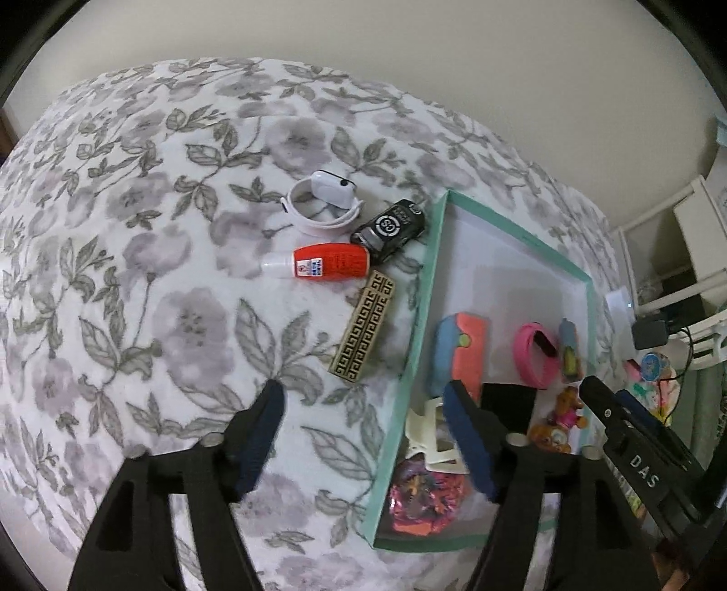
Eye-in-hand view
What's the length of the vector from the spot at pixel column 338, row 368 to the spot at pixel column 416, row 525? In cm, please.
13 cm.
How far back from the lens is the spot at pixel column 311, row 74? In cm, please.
27 cm.
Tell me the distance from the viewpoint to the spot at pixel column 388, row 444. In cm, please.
18 cm.
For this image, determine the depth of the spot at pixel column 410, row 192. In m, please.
0.25 m.
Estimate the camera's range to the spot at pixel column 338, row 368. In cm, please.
18 cm.
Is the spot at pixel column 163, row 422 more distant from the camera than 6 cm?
Yes.
